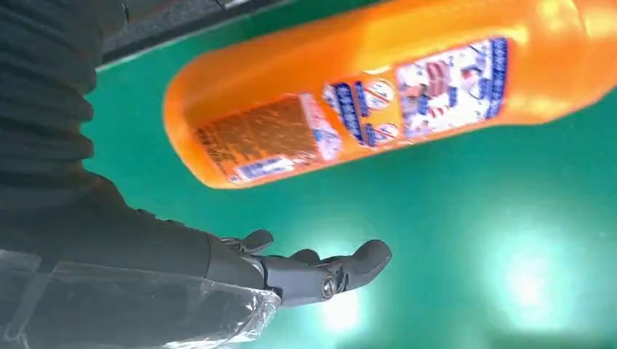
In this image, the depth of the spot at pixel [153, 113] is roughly 25.8 cm.
